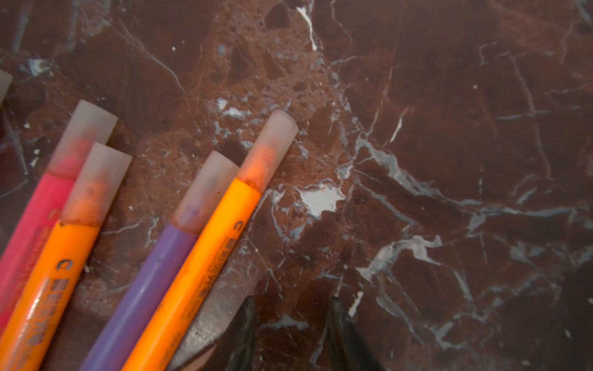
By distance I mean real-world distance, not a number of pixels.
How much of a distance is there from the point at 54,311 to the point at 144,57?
12.5 centimetres

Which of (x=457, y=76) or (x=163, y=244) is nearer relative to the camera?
(x=163, y=244)

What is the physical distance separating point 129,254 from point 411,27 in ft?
0.613

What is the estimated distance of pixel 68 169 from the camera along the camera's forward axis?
96 millimetres

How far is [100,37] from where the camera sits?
0.391 ft

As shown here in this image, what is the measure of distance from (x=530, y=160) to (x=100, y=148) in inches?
8.27

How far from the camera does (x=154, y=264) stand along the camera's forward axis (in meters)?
0.088

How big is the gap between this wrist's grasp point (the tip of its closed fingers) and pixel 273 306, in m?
0.008

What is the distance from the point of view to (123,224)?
4.13 inches

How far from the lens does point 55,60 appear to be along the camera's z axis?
0.387 ft

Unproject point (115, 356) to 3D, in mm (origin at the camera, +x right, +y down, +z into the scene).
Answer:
(-71, 66, 86)

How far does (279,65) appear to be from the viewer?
11.5 cm

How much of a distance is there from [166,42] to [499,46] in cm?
18.4

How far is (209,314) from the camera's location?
0.323 feet

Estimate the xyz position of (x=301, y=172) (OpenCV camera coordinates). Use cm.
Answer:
(0.7, -0.7, 10.7)

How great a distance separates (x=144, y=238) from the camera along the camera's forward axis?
4.09 inches

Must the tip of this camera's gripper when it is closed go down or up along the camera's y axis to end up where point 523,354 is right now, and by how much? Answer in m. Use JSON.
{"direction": "down", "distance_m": 0.020}

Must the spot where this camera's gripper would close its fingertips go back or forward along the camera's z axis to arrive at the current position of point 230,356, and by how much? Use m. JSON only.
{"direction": "back", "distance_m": 0.033}

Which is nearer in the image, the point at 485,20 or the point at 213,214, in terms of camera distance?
the point at 213,214

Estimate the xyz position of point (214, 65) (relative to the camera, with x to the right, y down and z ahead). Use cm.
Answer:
(-4.1, -6.3, 11.6)

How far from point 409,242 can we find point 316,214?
1.83 inches

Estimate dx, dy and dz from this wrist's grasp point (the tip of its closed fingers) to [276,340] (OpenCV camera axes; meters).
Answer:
(-0.004, 0.016, 0.002)

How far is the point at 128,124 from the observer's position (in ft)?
0.367

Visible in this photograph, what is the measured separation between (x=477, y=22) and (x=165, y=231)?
192 mm
